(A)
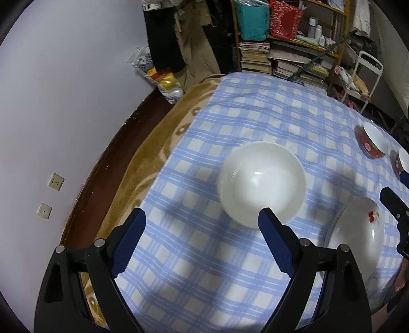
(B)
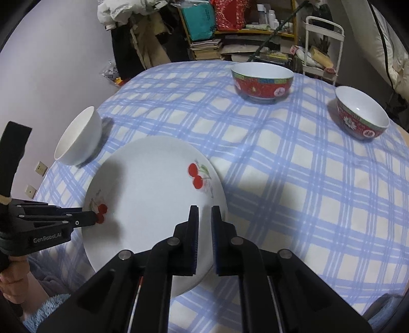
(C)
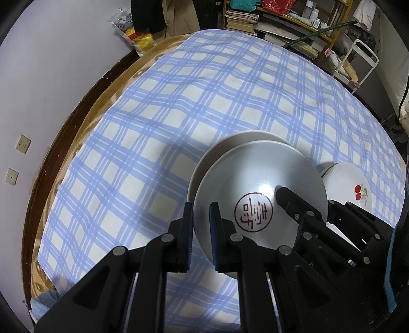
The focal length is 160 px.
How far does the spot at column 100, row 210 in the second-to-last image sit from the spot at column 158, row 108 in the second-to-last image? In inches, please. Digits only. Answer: 7.9
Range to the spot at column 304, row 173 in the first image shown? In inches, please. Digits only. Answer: 7.9
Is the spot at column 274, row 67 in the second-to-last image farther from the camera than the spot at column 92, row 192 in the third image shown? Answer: Yep
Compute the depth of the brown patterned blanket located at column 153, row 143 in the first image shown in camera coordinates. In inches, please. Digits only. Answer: 18.4
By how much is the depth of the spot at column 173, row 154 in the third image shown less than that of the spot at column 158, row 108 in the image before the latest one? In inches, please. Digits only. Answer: 2.6
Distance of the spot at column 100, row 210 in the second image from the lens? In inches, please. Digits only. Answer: 7.0
